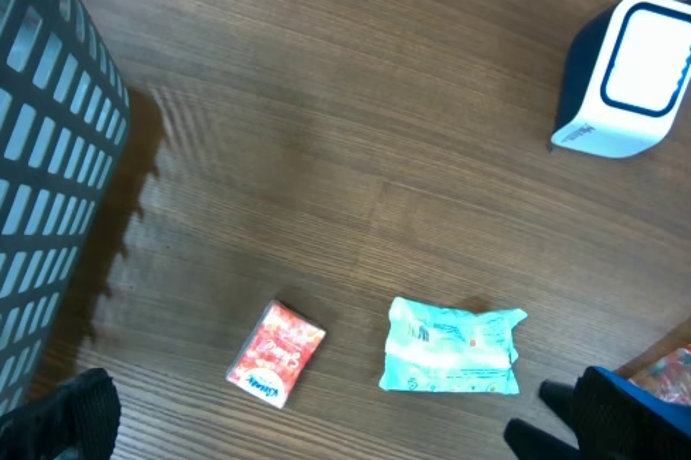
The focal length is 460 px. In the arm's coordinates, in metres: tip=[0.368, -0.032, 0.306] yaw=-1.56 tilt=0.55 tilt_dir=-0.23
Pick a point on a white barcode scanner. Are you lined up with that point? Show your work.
White barcode scanner: pixel (637, 46)
Where the gripper would land: (296, 294)
Offset right in the image ≈ 0.280 m
Offset up in the image ≈ 0.211 m
Image right, in the arm's axes = (cos(yaw), sin(yaw)) = (cos(-1.56), sin(-1.56)) = (0.011, -1.000)
Image up, in the arm's axes = (-sin(yaw), cos(yaw)) = (1.000, 0.011)
Move = offset right · image right + offset up · image up = 0.280 · (0.011, -1.000) + 0.211 · (1.000, 0.011) = (0.214, -0.278) m
New position = tip + move = (0.368, -0.032) + (0.214, -0.278) = (0.582, -0.310) m
Length of the move = √(0.214² + (-0.278)²) = 0.351 m
Lined up (within 0.02 m)? 0.351 ≥ 0.02, so no
